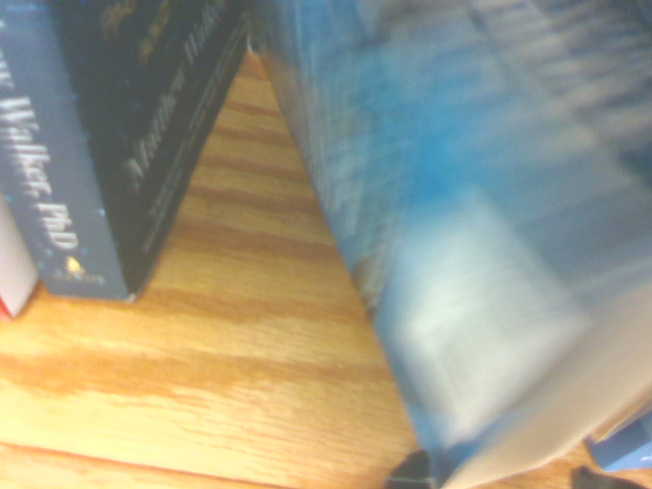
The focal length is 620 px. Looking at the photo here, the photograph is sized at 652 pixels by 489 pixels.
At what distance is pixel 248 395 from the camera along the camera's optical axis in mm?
136

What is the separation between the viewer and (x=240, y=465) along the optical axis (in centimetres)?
12.7

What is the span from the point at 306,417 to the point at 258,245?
1.85 inches

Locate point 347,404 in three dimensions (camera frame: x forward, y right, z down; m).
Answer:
(0.140, 0.005, 0.038)

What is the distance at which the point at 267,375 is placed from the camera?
0.460ft

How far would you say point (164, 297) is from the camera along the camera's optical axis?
146mm

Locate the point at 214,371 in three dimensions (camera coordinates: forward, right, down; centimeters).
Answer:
(13.8, -2.5, 3.0)

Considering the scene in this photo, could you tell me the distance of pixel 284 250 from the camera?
0.16 metres

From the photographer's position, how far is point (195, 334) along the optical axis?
0.466ft

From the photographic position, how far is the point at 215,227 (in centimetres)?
16.1

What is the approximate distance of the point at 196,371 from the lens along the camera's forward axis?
0.14 m

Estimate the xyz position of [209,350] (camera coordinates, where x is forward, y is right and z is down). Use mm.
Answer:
(141, -27, 26)

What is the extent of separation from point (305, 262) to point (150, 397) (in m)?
0.05

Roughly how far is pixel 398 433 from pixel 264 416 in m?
0.03

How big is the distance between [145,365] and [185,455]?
0.072 feet

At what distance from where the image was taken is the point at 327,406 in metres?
0.14

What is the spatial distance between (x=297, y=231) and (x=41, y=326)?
0.216ft

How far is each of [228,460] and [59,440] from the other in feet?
0.11
